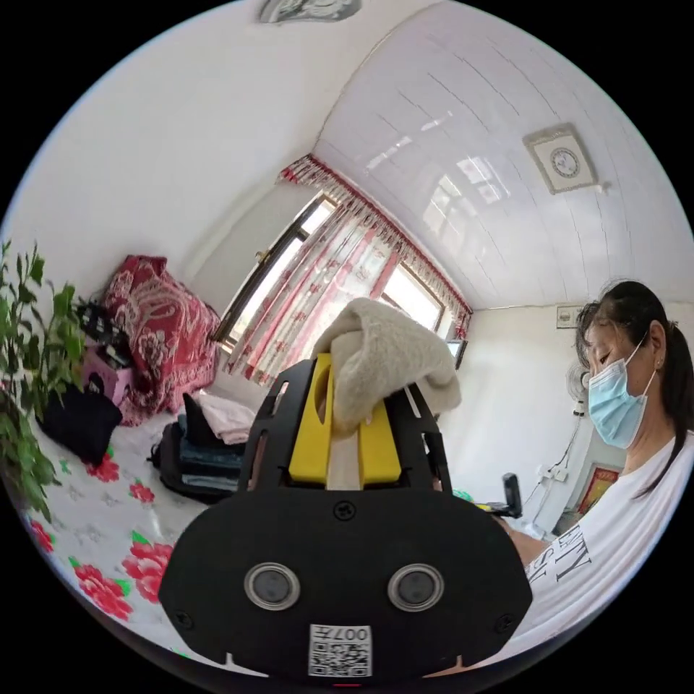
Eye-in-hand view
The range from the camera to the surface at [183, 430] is 59cm.
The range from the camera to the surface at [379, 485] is 6cm.
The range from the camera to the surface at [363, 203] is 240cm.
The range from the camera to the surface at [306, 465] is 6cm.
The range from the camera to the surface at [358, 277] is 255cm.
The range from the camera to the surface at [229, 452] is 65cm.
